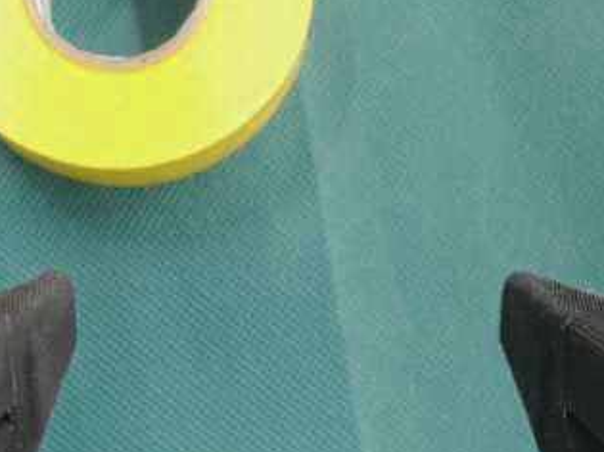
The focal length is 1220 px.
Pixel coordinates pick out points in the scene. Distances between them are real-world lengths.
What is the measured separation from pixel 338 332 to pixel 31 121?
72 mm

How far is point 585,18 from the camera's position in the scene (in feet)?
0.829

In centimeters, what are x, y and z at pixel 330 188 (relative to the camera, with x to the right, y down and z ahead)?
(0.6, -0.7, 24.5)

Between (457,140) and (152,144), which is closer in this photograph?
(152,144)

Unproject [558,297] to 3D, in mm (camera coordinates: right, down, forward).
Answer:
(31, 9, 147)

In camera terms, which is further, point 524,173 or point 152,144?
point 524,173

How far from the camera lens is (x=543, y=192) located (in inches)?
9.70

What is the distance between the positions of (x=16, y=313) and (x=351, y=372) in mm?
107

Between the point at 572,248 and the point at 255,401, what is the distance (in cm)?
7.0

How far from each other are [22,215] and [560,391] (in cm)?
13.4

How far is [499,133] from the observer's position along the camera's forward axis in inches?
9.77

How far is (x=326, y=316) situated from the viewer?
241 mm

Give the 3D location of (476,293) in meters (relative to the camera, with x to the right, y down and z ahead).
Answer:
(0.034, 0.013, 0.242)

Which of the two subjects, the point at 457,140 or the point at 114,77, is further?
the point at 457,140

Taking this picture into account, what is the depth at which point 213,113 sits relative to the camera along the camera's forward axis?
0.227 metres

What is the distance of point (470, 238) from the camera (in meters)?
0.244

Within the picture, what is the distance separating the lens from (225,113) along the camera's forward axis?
22.7 centimetres

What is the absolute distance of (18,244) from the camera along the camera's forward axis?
240 mm

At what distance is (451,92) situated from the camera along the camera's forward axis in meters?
0.249
